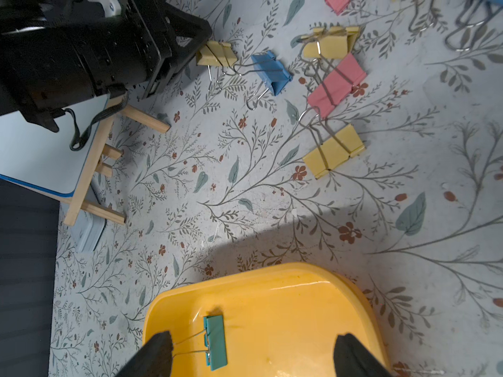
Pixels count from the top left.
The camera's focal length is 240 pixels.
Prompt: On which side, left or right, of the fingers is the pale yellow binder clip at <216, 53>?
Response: Left

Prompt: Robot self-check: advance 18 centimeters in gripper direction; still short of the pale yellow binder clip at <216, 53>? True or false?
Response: True

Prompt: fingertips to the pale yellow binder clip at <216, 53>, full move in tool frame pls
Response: 5.3 centimeters to the left, 11.7 centimeters up, 29.8 centimeters forward

